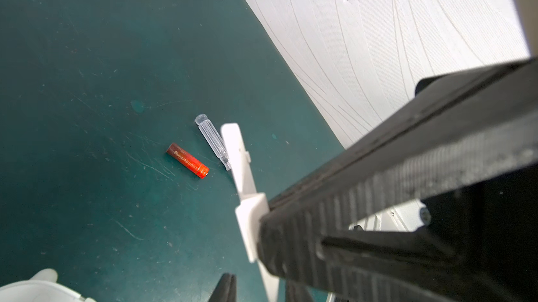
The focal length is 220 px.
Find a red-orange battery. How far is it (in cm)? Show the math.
Location: (175, 151)
Edge pixels: (169, 146), (206, 174)
Apparent size = sqrt((206 - 169)^2 + (174 - 146)^2) = 46 px
True size: about 4.8 cm
Distance = focal length * true size / apparent size = 220 * 4.8 / 46 = 23.0 cm
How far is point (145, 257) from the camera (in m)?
0.187
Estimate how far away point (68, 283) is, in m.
0.152
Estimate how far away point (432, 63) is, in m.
0.419
